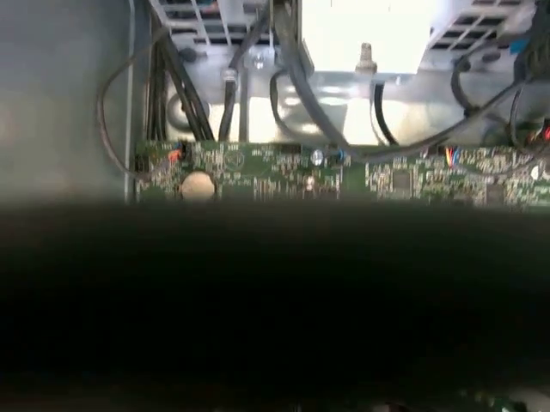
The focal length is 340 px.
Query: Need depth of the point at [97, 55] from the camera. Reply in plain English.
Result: 16.6 cm.
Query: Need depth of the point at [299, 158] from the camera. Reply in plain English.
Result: 20.8 cm.
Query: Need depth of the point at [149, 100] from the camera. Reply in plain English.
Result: 22.2 cm.
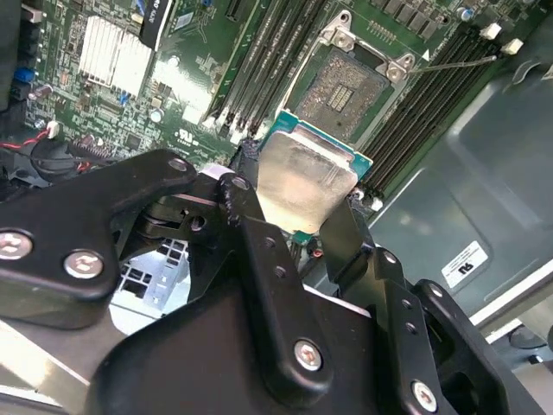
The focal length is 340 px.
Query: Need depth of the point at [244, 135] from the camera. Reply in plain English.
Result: 27.4 cm.
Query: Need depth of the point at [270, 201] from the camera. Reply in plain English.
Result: 14.9 cm.
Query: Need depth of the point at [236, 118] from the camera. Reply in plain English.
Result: 26.9 cm.
